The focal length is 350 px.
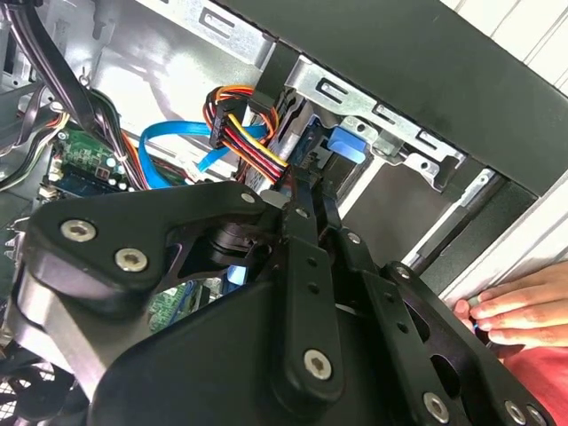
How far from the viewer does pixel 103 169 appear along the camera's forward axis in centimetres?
30.4

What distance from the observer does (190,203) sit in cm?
9.7

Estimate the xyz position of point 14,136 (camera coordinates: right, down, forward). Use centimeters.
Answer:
(-17.4, -4.8, 22.6)

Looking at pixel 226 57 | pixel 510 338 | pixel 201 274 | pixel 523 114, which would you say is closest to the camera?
pixel 201 274

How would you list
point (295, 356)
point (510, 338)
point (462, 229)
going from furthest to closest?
point (510, 338) > point (462, 229) > point (295, 356)

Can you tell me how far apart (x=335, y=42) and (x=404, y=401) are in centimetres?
10.8

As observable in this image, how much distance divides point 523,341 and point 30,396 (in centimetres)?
49.9

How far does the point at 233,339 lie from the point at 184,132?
0.14 metres

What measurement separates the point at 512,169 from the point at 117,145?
0.23m

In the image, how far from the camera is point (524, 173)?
146 millimetres

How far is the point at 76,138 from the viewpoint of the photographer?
29.5 cm

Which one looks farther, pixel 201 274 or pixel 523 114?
pixel 523 114

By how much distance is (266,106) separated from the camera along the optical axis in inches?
5.27

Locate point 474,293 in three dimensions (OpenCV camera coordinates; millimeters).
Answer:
(234, 101, 426)

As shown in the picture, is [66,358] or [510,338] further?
[510,338]

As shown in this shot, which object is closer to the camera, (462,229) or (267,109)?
(267,109)

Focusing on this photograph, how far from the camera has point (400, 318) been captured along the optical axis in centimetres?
8.9

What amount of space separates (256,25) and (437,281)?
0.14 meters

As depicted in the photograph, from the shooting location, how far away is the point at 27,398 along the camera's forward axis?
1.055 ft

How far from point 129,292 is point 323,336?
1.55 inches

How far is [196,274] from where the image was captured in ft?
0.36

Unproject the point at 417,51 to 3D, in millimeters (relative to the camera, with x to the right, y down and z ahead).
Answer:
(47, -55, 122)

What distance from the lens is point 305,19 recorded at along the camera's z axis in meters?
0.12
